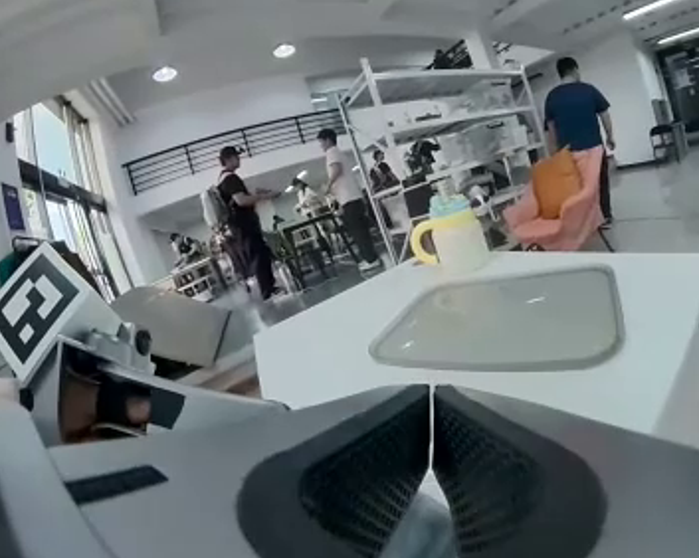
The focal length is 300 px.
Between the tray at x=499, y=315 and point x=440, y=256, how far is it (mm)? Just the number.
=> 283
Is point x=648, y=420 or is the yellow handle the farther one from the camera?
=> yellow handle
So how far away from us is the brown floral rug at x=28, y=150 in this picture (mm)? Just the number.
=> brown floral rug not found
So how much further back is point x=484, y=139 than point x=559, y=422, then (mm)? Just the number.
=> 2122
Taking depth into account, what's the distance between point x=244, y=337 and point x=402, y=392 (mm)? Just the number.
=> 2918
